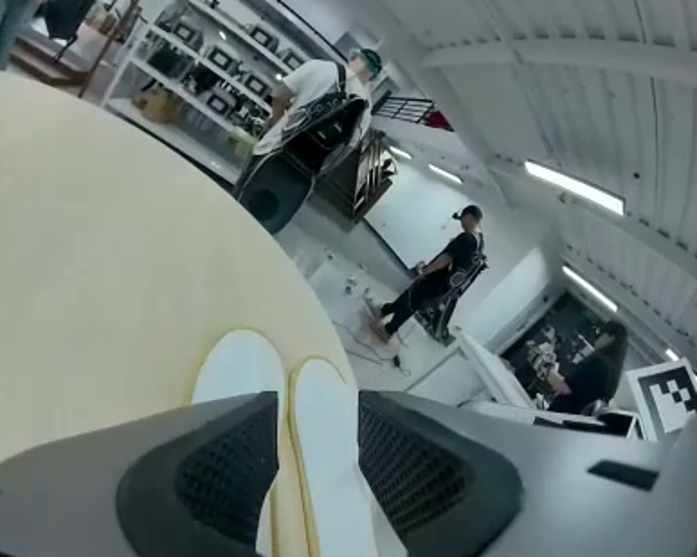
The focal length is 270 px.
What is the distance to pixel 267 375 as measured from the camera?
288mm

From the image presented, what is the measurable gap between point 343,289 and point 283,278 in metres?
2.595

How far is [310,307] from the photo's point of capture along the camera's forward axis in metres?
0.507

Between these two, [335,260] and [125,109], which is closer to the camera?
[125,109]

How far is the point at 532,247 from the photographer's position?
14.012ft

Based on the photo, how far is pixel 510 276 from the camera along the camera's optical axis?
14.729 ft

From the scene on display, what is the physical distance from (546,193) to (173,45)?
5229 mm

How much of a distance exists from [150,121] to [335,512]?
3352 mm

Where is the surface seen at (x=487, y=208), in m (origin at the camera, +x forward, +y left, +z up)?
(5.039, -2.762, 1.357)

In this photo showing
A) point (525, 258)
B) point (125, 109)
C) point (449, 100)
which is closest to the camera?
point (125, 109)

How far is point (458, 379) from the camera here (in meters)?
1.681

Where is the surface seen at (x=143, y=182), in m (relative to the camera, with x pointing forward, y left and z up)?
(0.394, 0.367, 0.169)

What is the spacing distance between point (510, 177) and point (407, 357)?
10.402ft

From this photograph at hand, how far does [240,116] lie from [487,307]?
4938 millimetres

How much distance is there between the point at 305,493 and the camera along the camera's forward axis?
214 millimetres

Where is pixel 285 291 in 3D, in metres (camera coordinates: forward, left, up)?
(0.486, 0.114, -0.024)

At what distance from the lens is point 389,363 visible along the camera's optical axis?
253.5 centimetres

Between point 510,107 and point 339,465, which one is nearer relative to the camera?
point 339,465

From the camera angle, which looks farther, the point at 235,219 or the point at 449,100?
the point at 449,100

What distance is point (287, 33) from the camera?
2.176m

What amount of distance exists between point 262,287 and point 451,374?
64.39 inches

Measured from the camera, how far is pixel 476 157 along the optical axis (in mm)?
3971

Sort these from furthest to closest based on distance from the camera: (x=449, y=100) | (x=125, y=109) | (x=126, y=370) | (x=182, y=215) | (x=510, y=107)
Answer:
(x=449, y=100) > (x=510, y=107) > (x=125, y=109) > (x=182, y=215) > (x=126, y=370)
